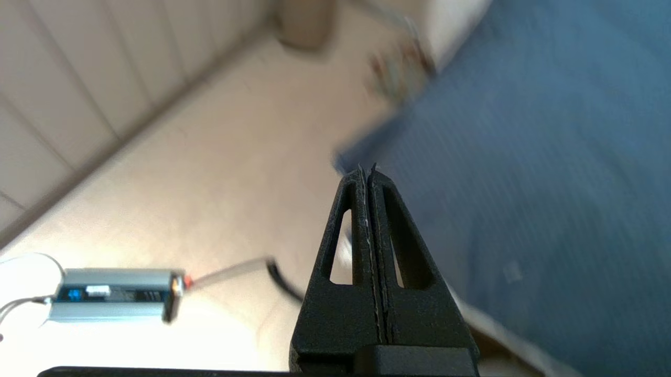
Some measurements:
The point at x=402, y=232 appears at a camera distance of ten centimetres.
